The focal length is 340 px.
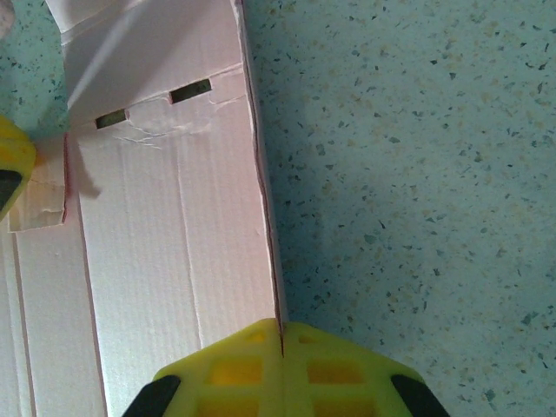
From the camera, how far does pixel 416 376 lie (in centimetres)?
6.3

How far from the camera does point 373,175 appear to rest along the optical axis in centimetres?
13.3

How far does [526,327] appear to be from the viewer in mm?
122

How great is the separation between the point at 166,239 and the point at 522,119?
14.5cm

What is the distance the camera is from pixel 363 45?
5.23 inches

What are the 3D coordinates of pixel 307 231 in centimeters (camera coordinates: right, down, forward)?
(1.1, 0.8, 13.9)

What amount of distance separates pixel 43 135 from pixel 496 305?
213mm

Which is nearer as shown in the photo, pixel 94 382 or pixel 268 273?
pixel 268 273

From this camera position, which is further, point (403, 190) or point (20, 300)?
point (20, 300)

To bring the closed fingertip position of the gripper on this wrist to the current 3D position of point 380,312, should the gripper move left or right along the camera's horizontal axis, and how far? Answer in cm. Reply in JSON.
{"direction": "right", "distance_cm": 3.8}

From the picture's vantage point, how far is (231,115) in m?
0.137

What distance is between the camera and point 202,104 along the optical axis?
140 mm

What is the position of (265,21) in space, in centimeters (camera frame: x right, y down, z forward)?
(-0.6, -8.0, 14.1)

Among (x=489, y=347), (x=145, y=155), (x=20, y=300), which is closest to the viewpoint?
(x=489, y=347)

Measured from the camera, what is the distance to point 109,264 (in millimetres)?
153

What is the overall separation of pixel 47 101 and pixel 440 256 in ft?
0.631

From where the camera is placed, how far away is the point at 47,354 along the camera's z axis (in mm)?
164

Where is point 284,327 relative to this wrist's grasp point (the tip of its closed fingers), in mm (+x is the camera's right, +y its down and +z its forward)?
(0, -6, -8)

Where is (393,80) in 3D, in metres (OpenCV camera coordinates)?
(0.044, -0.051, 0.131)

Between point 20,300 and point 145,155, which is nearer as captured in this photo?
point 145,155

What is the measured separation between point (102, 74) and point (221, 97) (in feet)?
0.199

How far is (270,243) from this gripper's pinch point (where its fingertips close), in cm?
4.6

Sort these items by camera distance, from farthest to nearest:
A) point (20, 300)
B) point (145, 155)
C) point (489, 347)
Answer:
point (20, 300)
point (145, 155)
point (489, 347)

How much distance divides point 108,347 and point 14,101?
0.131 metres

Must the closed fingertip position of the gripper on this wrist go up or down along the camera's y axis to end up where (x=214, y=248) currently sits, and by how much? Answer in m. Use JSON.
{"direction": "up", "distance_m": 0.020}

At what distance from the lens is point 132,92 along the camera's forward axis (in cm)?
14.8

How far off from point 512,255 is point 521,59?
0.233 feet
